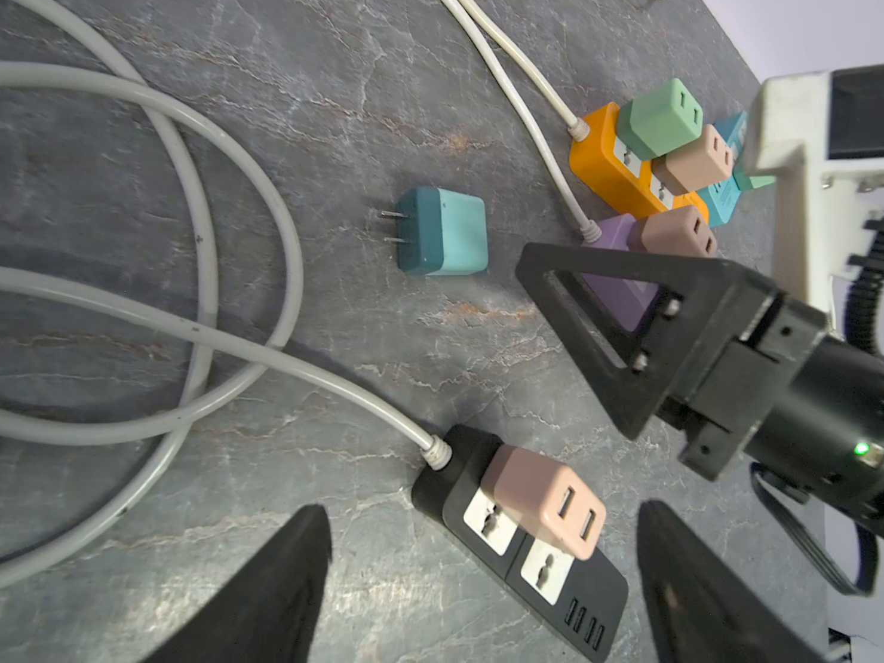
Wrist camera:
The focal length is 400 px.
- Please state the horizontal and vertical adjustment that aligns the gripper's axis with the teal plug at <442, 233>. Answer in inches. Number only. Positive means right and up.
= -0.6, 0.8
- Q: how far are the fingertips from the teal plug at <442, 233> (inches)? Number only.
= 5.7
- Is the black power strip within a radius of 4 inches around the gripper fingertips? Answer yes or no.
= No
